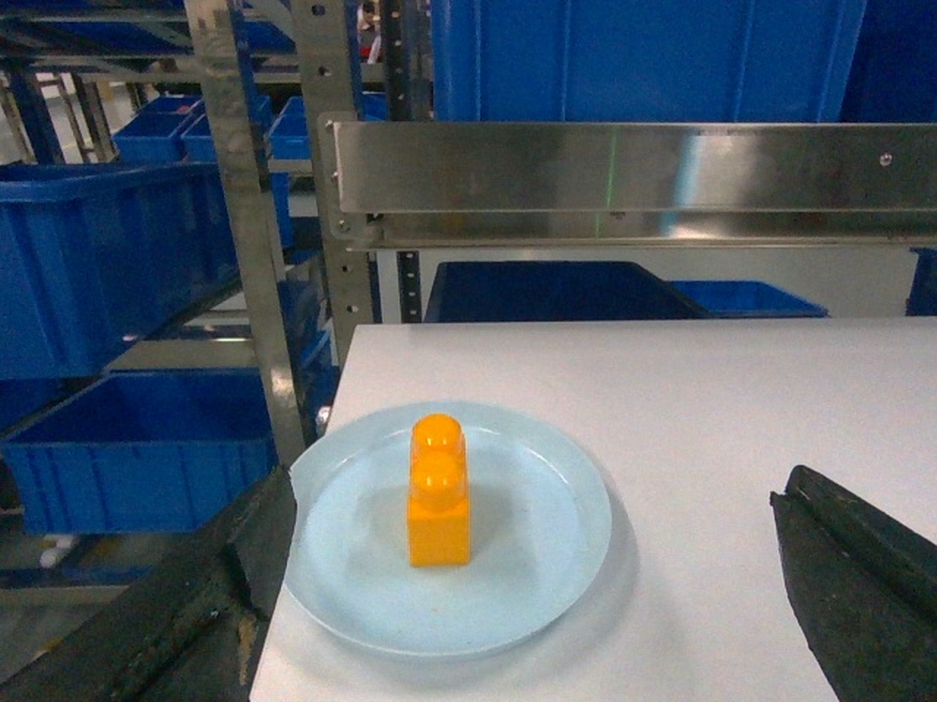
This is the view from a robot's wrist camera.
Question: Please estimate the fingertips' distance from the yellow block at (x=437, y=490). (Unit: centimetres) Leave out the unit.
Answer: 18.9

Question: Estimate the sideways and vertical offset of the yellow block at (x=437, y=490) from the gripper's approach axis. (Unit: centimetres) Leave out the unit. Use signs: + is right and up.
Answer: -2.8, -12.6

